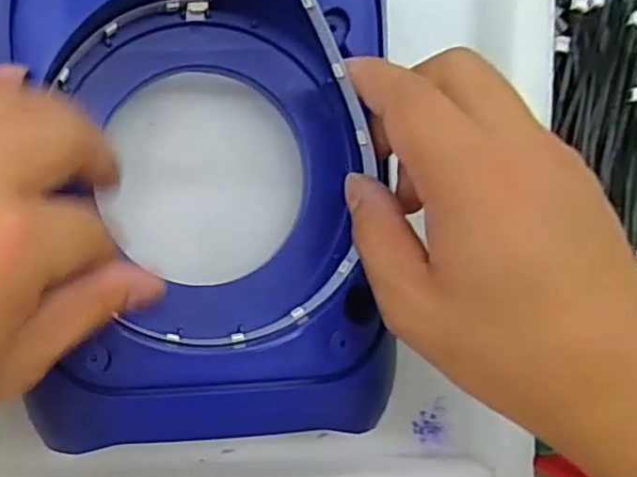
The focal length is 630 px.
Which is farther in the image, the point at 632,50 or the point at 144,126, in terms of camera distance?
the point at 632,50

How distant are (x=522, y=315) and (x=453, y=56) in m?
0.096

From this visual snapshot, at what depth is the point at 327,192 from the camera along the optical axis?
0.295 meters

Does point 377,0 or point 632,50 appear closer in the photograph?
point 377,0

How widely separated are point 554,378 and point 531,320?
0.064ft

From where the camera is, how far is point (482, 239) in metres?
0.210

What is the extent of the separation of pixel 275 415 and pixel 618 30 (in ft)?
0.892

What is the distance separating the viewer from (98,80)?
26.9 cm

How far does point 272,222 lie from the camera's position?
0.316 metres

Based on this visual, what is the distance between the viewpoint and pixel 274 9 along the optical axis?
28.7 centimetres

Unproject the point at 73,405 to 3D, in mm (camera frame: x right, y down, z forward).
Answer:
(-99, 67, 235)

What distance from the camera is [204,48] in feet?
0.942

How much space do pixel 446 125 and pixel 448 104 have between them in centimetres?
1.1

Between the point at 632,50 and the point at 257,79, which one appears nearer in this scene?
the point at 257,79

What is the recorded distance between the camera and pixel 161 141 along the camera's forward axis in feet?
0.995

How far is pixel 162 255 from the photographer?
30.8cm

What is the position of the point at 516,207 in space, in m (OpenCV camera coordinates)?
(0.054, -0.008, 0.206)

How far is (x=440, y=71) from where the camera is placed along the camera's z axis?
246mm

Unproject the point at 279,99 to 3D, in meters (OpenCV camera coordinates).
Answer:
(-0.021, -0.061, 0.296)

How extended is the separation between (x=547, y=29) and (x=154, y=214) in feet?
0.653
